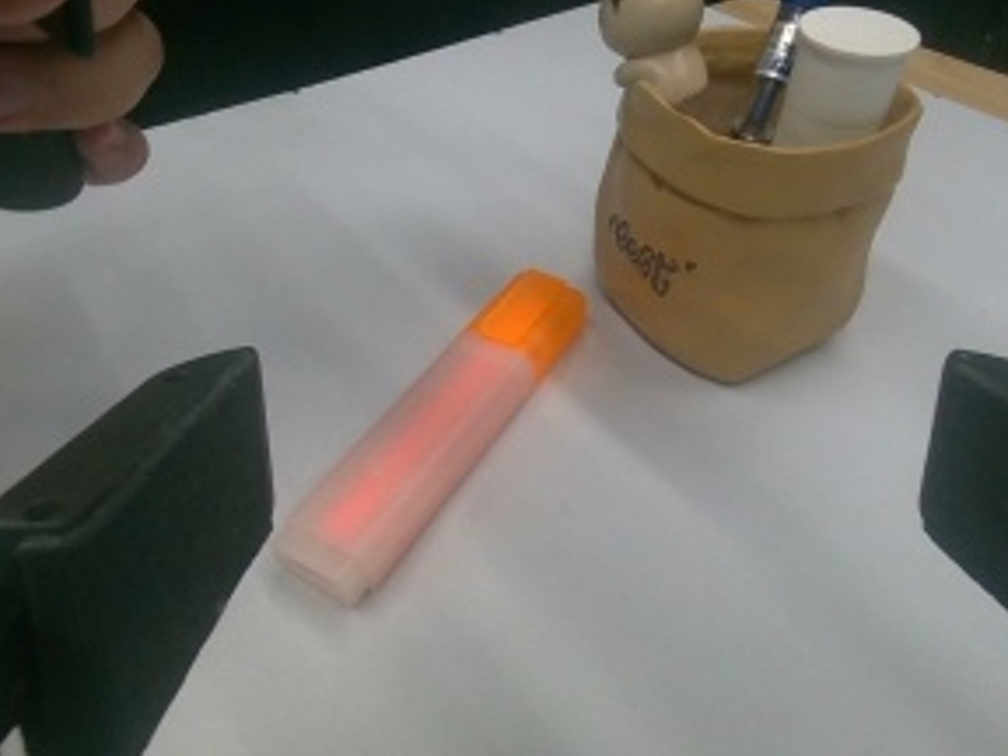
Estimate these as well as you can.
If the cup gets towed away from the middle of the image, which side goes first, right or left?
Answer:
right
To push the cup aside, should the gripper travel along the left or right part of the frame?
Answer:
right
